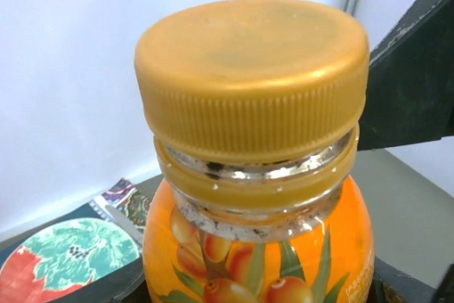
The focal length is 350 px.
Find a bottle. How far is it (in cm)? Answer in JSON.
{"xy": [257, 252], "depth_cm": 6.7}
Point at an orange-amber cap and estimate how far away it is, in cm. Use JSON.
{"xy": [257, 80], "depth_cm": 4.4}
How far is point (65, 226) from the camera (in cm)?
62.9
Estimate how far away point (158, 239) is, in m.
0.080
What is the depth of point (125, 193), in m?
0.715
